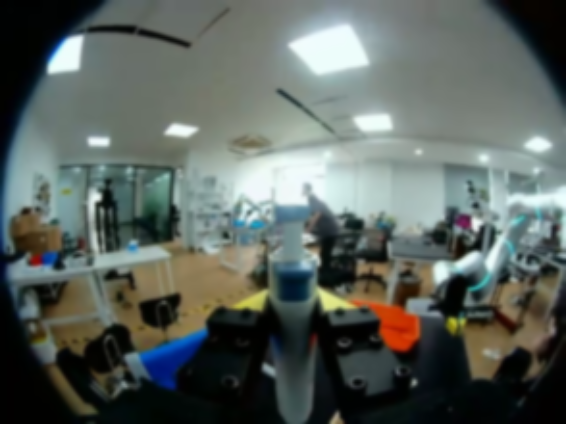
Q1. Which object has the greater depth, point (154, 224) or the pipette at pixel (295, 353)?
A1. Point (154, 224).

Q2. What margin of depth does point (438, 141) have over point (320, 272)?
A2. 2.8 ft.

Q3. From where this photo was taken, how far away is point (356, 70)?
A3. 4.8 ft.

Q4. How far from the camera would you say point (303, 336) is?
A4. 0.3 ft.

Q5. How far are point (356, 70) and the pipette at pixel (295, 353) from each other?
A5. 7.5 ft.

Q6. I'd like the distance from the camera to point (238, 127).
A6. 10.3 ft.

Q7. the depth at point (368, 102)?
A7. 6.8 ft.

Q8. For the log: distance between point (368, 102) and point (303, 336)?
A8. 9.3 ft.

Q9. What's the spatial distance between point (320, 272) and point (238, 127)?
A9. 9.7 ft.

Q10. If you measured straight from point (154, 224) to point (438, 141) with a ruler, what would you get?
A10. 24.3 ft.

